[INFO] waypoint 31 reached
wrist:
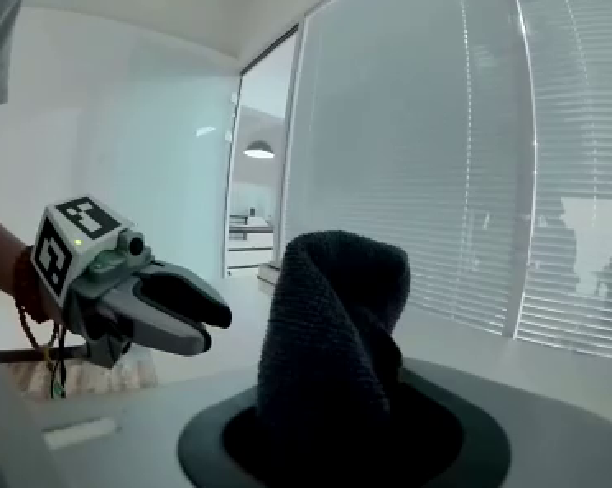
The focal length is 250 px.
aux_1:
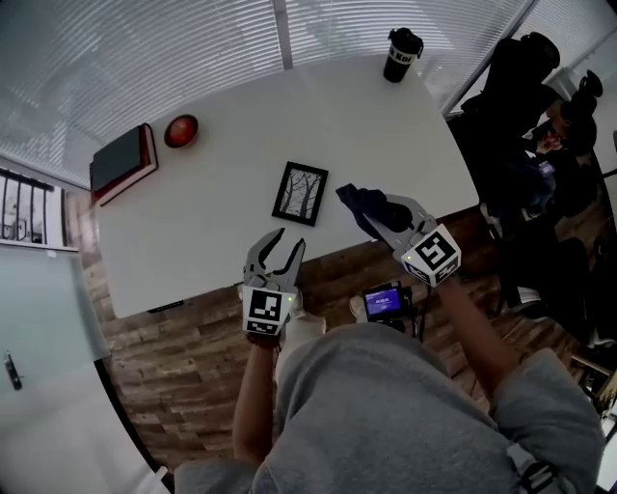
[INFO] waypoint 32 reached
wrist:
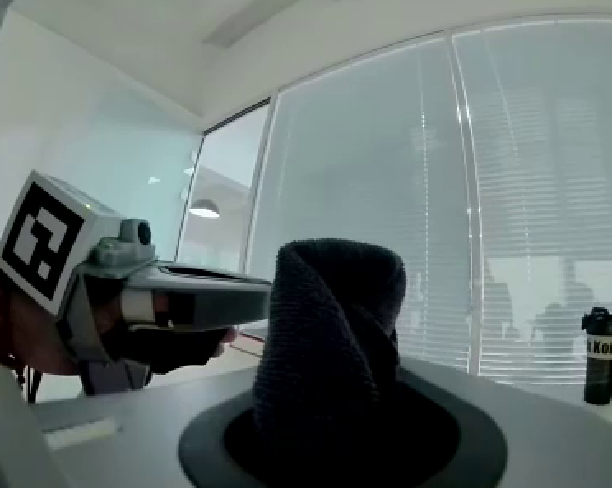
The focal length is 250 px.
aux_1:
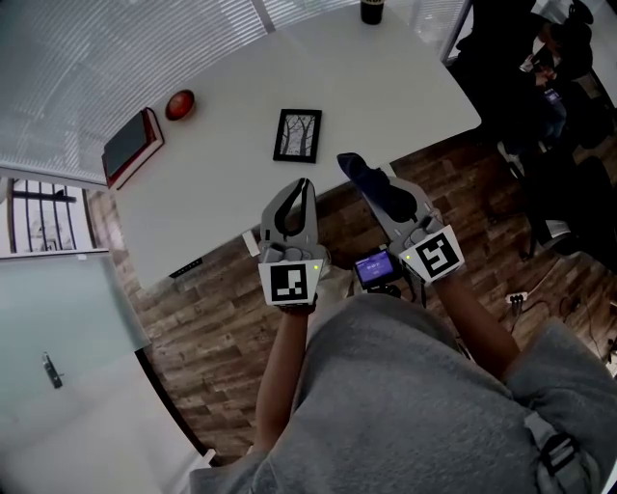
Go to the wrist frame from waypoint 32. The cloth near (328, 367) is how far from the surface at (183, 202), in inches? About 90.3 inches.
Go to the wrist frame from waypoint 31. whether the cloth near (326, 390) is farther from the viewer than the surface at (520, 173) No.
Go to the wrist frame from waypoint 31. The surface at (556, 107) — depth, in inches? About 14.5 inches.
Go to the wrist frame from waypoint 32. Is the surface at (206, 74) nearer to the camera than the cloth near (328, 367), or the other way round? It looks like the cloth near (328, 367) is nearer.
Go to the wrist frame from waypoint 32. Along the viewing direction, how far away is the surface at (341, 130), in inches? Somewhere near 44.6 inches.
